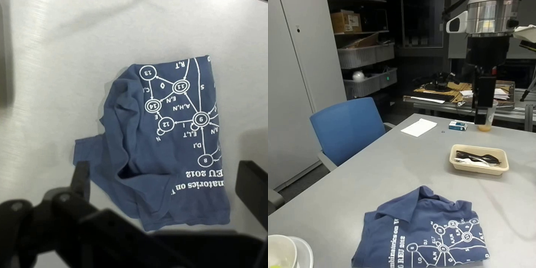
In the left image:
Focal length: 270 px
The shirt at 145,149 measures 26.4 centimetres across.
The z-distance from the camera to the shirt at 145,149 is 48.0 centimetres.
